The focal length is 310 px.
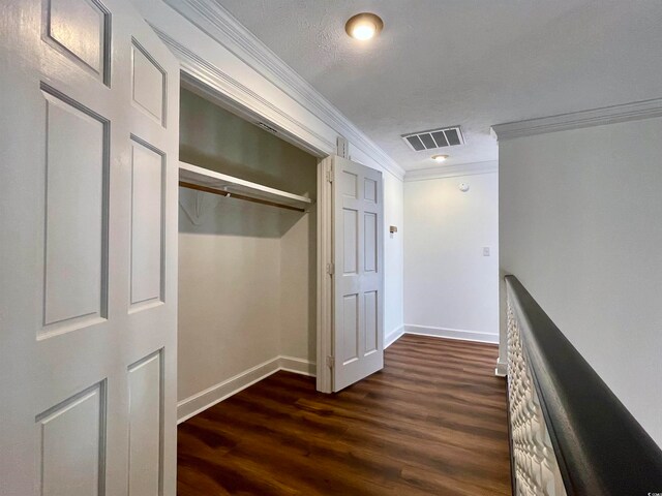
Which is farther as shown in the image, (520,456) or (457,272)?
(457,272)

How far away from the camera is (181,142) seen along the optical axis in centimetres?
225

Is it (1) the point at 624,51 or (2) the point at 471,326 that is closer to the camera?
(1) the point at 624,51

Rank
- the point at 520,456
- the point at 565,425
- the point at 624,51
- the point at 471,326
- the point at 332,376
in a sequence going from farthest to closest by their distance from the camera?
1. the point at 471,326
2. the point at 332,376
3. the point at 624,51
4. the point at 520,456
5. the point at 565,425

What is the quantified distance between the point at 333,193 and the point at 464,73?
4.17ft

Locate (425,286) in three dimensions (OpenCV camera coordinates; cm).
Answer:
(137, 56, 446)

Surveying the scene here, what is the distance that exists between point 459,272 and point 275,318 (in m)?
2.59

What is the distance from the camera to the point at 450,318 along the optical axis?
4.30 m

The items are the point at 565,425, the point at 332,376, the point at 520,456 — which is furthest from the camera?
the point at 332,376

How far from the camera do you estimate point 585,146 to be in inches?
106

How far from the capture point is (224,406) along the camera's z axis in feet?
7.98

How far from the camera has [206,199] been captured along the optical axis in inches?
95.0

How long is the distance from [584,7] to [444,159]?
244cm

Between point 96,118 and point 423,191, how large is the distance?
13.6ft

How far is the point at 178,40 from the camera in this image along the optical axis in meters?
1.40

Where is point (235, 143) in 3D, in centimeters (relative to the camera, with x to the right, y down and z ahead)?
(-84, -92, 271)

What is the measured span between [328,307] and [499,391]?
1662 mm

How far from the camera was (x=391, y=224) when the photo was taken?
414cm

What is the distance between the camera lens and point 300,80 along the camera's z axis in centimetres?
218

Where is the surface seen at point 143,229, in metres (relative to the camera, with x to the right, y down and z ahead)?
(-0.65, -0.06, 1.07)

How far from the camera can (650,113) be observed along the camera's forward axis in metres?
2.49

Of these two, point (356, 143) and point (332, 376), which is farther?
point (356, 143)

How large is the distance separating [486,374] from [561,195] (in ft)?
5.98
